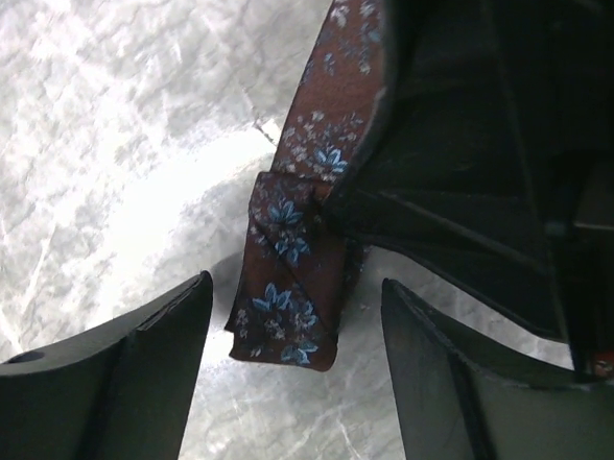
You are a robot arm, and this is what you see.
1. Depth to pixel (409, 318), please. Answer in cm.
10.7 cm
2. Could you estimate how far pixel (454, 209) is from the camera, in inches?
3.5 in
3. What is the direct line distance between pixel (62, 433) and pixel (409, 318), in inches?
3.1 in
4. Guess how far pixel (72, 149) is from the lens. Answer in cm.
14.9 cm
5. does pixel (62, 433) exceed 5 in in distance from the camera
no
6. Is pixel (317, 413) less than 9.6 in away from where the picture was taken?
yes
